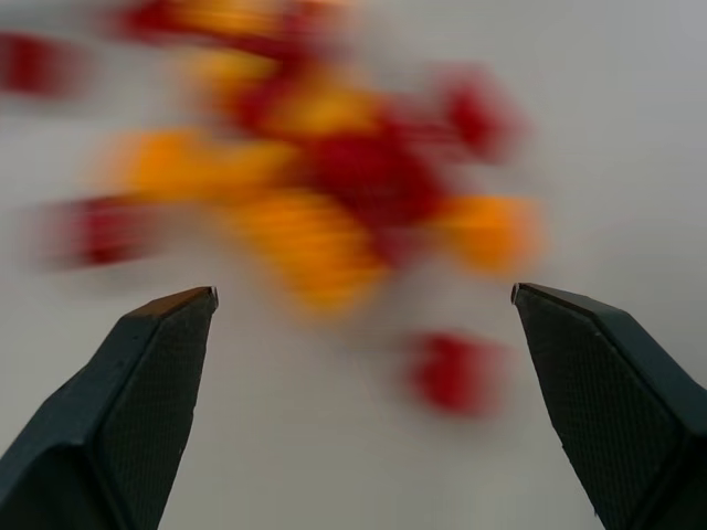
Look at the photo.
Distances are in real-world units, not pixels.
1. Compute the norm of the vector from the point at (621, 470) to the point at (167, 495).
2.9 in
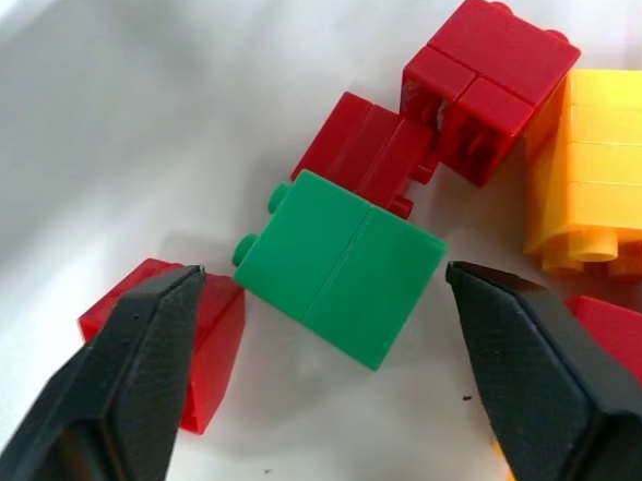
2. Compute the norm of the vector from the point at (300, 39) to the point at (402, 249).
3.6 in
